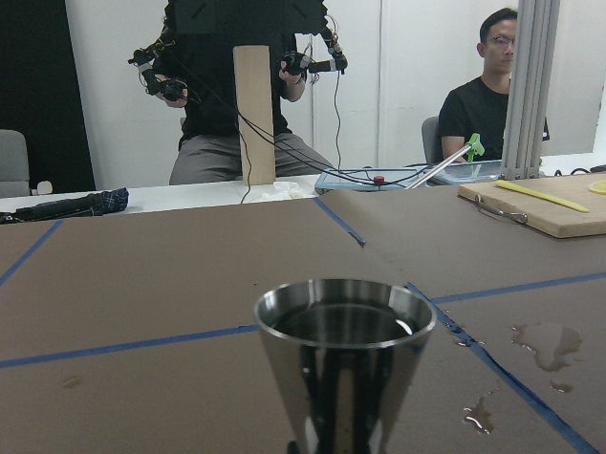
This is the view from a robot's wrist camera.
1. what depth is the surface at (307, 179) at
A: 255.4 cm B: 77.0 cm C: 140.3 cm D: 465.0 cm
C
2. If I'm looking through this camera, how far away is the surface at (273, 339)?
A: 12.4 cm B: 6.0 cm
A
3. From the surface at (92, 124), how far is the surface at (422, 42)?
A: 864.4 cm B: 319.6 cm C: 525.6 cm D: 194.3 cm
D
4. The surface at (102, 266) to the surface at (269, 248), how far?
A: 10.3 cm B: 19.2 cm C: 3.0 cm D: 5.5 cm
B
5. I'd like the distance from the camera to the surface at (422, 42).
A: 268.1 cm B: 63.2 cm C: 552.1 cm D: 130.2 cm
A
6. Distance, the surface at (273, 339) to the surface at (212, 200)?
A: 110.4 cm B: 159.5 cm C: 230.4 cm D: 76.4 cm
A
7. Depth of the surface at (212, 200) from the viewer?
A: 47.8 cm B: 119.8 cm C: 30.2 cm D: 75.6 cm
B
